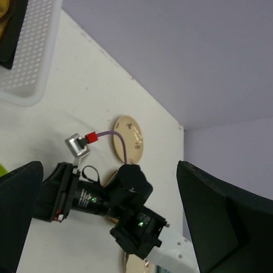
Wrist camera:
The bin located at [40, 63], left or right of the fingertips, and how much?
left by 12.0 cm
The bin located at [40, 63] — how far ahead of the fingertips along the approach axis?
approx. 24.4 cm
